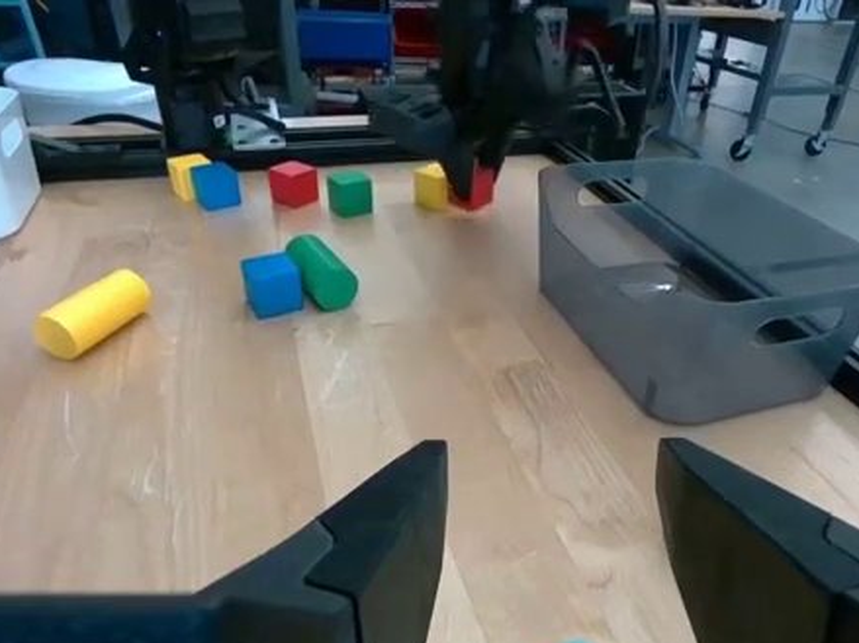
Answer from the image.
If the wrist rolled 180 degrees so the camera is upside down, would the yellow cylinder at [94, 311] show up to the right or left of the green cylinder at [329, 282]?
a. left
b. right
b
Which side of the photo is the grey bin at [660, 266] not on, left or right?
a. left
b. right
a
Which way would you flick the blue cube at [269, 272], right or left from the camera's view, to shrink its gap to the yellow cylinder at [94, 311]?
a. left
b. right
a
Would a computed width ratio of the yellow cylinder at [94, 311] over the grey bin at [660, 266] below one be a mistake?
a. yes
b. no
b
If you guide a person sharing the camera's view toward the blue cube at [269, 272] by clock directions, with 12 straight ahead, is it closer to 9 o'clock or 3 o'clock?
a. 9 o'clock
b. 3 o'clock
a
